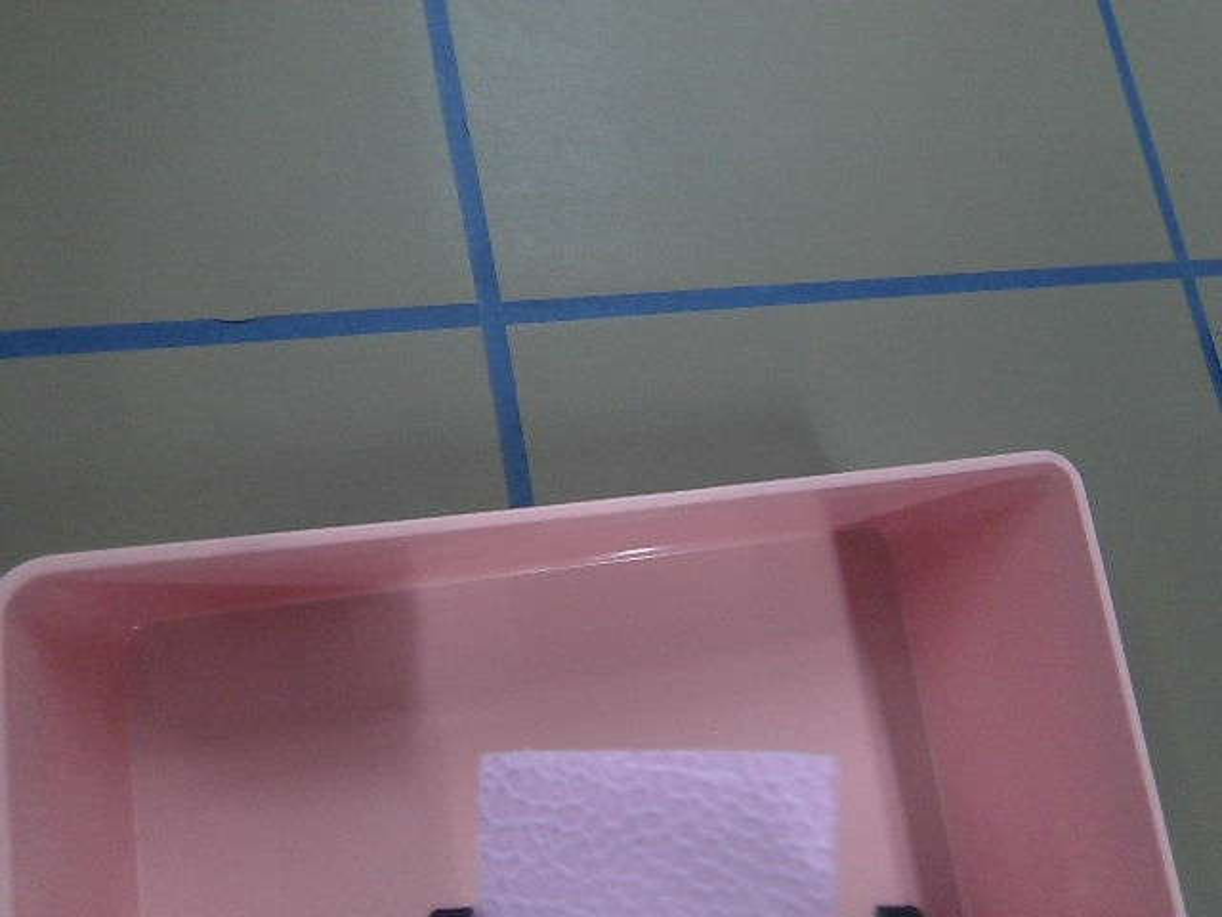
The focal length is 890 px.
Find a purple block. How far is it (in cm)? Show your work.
Location: (592, 831)
Edge pixels: (482, 833), (833, 833)
Apparent size = 833 - 482 = 351 px
Physical size ≈ 6.8 cm
Distance = focal length × physical size / apparent size = 890 × 6.8 / 351 = 17.2 cm
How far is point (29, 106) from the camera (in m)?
0.33
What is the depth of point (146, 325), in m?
0.32
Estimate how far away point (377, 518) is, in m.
0.33
